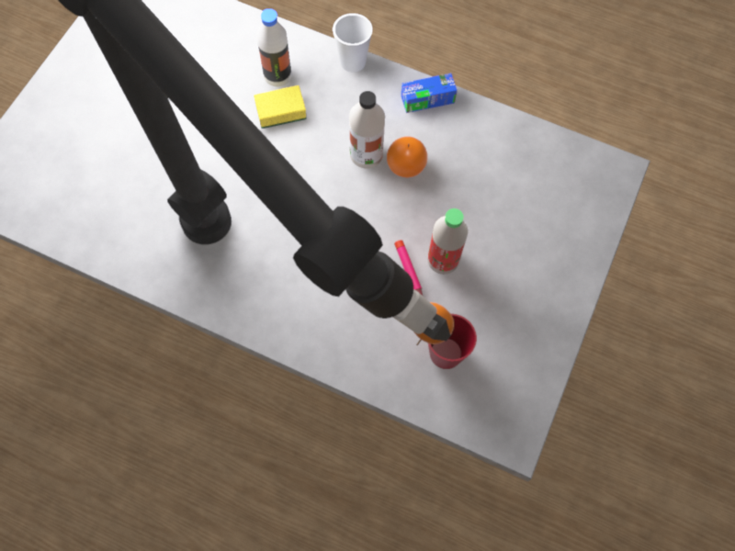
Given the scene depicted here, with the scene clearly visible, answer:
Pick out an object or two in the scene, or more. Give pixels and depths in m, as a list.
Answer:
- bottle (274, 50): 1.500 m
- sponge (280, 106): 1.546 m

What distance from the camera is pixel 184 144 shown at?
1234mm

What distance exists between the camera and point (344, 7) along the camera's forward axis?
269.5cm

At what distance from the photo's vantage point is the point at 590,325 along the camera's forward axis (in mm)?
2270

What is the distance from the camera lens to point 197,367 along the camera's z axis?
7.238 ft

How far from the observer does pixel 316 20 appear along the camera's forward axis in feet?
8.77

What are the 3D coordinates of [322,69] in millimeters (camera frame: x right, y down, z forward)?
(-94, -427, 1625)

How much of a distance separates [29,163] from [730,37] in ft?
7.51

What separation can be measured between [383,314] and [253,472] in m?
1.26

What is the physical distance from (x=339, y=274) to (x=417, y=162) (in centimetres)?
65.1

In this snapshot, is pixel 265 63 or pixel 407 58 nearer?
pixel 265 63

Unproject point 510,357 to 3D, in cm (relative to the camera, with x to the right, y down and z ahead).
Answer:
(25.4, 14.6, 139.5)

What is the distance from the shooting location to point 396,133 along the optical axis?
1.57 metres

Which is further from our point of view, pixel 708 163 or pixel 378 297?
pixel 708 163

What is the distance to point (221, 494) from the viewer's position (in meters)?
2.08

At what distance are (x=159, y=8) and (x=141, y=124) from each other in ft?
2.06

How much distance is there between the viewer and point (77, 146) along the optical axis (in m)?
1.55

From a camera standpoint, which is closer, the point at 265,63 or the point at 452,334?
the point at 452,334
